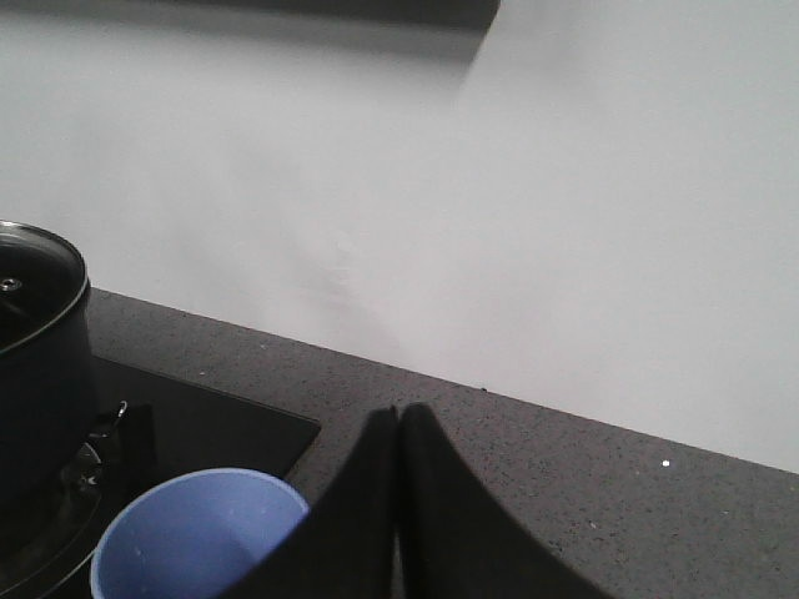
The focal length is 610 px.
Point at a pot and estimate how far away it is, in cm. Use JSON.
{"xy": [48, 396], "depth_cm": 30.4}
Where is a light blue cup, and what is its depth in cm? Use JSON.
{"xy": [197, 530], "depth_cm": 27.7}
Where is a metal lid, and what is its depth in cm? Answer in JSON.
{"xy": [43, 268], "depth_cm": 36.8}
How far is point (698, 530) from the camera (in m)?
0.400
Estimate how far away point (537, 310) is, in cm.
48.9
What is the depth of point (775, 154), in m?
0.388
